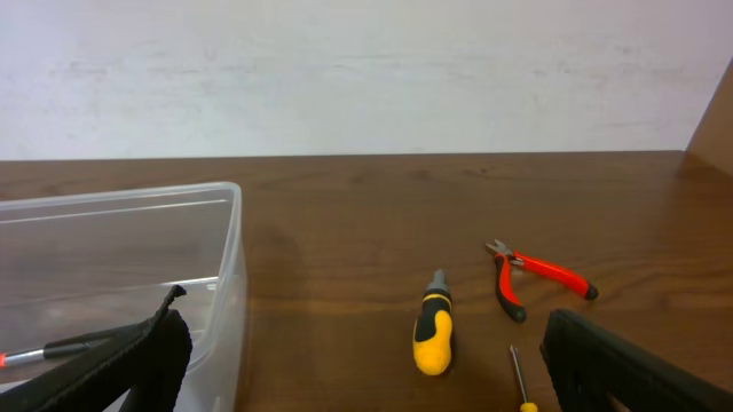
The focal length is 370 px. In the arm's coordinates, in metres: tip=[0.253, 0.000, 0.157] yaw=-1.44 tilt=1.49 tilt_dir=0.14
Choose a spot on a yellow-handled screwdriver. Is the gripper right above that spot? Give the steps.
Yellow-handled screwdriver: at (431, 333)
Where the gripper would land: below the image
Offset right in the image ≈ 0.043 m
Offset up in the image ≈ 0.122 m
Image right, in the arm's axes = (cos(yaw), sin(yaw)) = (cos(-1.44), sin(-1.44)) = (0.130, -0.991)
Image up, in the arm's axes = (-sin(yaw), cos(yaw)) = (0.991, 0.130)
Move = offset right × image right + offset up × image up = 0.043 × (0.130, -0.991) + 0.122 × (0.991, 0.130) = (0.126, -0.027) m
New position = tip + move = (0.253, 0.000) + (0.126, -0.027) = (0.379, -0.027) m
Length of the move = √(0.126² + (-0.027)²) = 0.129 m
Lined up (within 0.02 m)? 0.129 ≥ 0.02, so no
